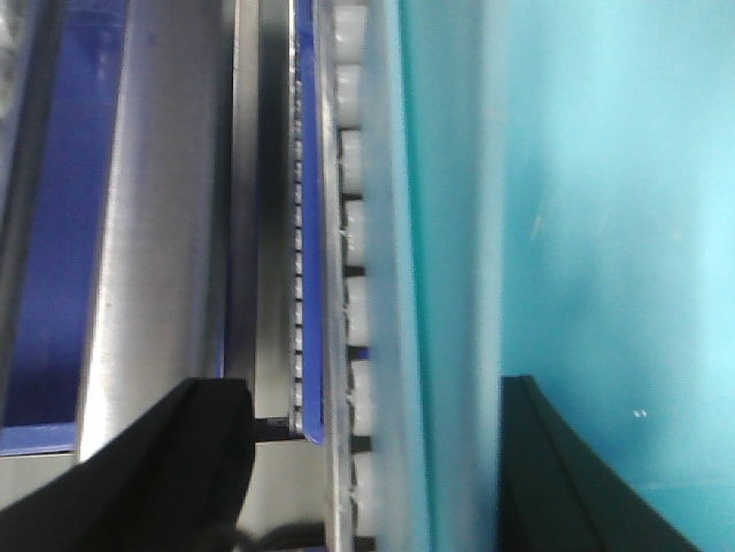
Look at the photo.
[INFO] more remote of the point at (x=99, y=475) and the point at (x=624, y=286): point at (x=624, y=286)
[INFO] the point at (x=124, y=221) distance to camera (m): 0.210
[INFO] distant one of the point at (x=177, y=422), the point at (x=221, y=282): point at (x=221, y=282)
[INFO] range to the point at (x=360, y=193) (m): 0.233
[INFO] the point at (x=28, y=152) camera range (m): 0.264
